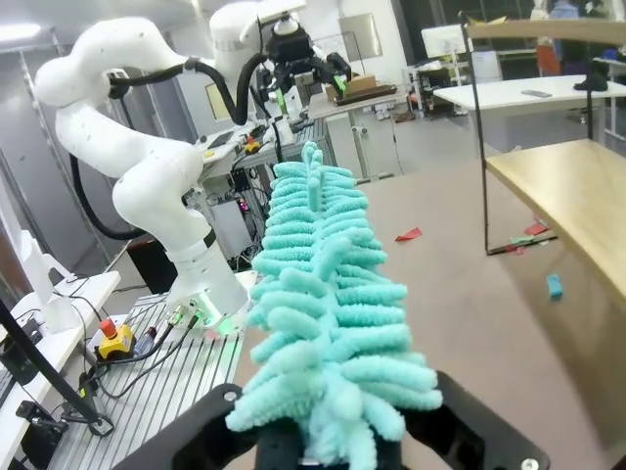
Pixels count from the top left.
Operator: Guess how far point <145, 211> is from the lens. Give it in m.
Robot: 0.607 m
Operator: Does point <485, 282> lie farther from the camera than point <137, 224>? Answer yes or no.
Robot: no
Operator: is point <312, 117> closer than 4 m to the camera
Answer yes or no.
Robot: yes
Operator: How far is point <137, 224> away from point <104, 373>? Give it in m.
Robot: 0.406 m
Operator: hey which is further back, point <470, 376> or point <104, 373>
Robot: point <104, 373>
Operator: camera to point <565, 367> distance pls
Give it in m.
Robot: 0.308 m
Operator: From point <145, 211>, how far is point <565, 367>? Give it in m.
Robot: 0.699 m
